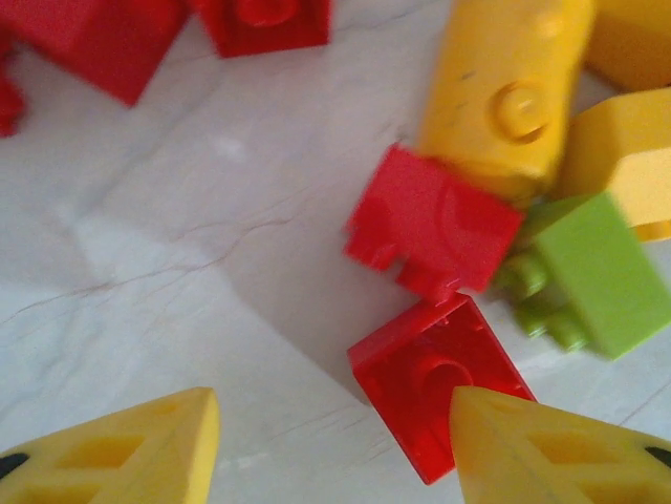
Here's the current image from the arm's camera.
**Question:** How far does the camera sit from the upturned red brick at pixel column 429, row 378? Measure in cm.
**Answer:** 9.3 centimetres.

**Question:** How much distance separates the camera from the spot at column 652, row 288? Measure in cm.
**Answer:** 8.6 centimetres.

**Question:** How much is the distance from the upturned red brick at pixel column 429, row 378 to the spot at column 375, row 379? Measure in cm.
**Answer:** 1.2 centimetres.

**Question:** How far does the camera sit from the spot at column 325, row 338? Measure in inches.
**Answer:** 4.5 inches.

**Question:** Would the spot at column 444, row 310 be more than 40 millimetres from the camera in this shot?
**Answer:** Yep.

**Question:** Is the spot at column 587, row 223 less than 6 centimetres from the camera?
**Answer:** Nope.

